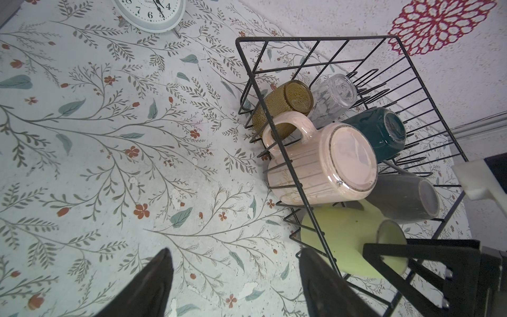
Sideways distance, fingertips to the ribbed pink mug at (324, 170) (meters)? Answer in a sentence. With respect to the gripper tips, the lateral displacement of the ribbed pink mug at (324, 170) is 0.090 meters right.
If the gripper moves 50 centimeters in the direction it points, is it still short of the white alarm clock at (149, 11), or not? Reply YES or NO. NO
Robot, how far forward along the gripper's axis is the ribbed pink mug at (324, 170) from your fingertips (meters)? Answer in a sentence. The forward offset of the ribbed pink mug at (324, 170) from the gripper's fingertips along the gripper's axis is 0.103 meters.
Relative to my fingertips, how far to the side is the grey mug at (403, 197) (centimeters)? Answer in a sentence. The lateral move that lines the hand up with the grey mug at (403, 197) is 23.6 centimeters right.
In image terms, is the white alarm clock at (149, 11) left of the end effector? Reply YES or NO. YES
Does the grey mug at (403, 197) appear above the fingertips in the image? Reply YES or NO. YES.
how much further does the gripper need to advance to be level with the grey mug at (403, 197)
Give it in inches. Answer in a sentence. Along where the gripper points, the separation between its tips and the grey mug at (403, 197) is 5.6 inches.
